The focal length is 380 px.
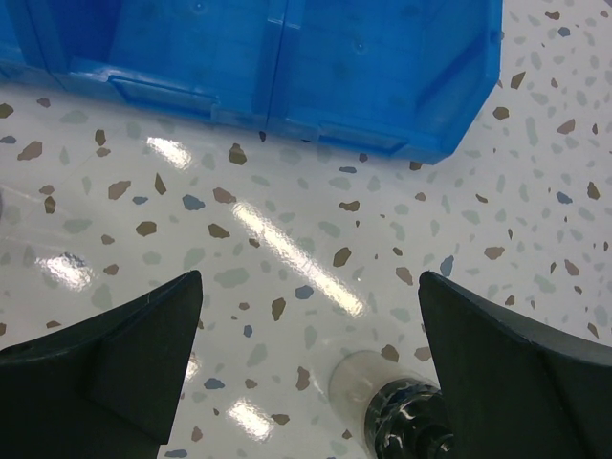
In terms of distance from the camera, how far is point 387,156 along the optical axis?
12.89 inches

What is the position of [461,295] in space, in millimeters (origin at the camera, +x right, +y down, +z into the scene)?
(44, 18, 112)

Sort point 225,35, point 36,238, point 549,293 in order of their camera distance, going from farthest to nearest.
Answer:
point 549,293 → point 225,35 → point 36,238

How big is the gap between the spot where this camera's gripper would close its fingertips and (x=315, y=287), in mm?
181

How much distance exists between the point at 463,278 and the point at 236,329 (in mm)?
214

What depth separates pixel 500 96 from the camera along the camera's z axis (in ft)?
1.278

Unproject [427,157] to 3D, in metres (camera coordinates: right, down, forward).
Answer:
(0.097, -0.066, 0.318)

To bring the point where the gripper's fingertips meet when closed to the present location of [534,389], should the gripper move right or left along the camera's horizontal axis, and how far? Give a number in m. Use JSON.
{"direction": "right", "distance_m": 0.042}

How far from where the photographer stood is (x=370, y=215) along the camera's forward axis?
346 millimetres

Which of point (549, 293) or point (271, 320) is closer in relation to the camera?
point (271, 320)

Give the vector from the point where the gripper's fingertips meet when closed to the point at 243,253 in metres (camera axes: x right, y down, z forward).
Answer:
(-0.058, -0.002, 0.171)

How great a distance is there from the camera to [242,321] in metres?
0.313

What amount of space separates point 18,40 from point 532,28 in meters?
0.473

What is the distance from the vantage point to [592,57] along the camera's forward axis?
419 mm

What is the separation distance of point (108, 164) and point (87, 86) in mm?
62

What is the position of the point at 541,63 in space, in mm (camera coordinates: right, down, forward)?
(249, -187, 405)

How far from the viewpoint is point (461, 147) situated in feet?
1.224

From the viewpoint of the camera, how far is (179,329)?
0.127 meters

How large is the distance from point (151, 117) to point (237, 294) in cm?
16.7

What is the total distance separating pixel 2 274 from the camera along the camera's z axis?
28.3cm

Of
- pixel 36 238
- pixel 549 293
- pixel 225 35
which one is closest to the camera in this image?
pixel 36 238

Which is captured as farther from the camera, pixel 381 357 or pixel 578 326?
pixel 578 326

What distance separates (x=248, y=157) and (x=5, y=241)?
199mm

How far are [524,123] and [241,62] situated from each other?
29.4 centimetres

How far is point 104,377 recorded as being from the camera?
0.276ft

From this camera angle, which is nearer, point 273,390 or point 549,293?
point 273,390

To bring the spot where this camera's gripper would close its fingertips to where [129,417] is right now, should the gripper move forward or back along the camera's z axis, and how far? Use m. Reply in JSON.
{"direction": "back", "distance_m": 0.055}
